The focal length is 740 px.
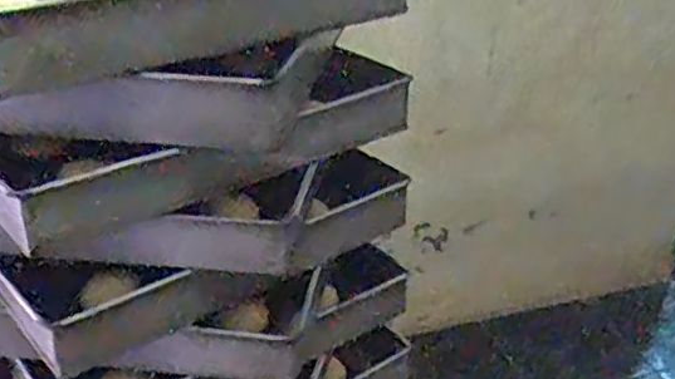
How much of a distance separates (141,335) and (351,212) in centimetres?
26.4

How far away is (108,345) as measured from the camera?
28.50 inches

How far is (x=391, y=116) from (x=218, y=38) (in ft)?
0.764

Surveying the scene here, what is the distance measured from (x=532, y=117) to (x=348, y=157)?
0.304 meters

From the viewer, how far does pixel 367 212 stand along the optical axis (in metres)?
0.847

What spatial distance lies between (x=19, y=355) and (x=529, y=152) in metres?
0.670

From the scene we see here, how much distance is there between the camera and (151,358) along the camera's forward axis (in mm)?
730

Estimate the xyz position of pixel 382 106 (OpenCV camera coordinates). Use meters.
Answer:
(0.049, -0.089, 0.783)

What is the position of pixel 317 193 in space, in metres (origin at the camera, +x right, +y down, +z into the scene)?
(-0.022, 0.005, 0.829)

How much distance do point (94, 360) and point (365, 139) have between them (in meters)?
0.351

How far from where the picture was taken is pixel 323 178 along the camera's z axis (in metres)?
0.822

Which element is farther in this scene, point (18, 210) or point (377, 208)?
point (377, 208)

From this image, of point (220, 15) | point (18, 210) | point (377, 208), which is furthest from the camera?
point (377, 208)

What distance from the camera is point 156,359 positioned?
28.72 inches

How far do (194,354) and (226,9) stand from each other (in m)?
0.334

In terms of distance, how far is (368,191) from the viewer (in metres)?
0.835

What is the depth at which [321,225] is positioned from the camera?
85.7cm

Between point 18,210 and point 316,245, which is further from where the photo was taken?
point 316,245

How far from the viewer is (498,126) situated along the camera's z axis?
3.360 feet

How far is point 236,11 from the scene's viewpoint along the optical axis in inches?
24.41

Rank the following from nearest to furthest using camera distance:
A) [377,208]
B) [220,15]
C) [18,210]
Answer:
1. [18,210]
2. [220,15]
3. [377,208]

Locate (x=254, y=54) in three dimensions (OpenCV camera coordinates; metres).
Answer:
(-0.072, -0.118, 0.645)
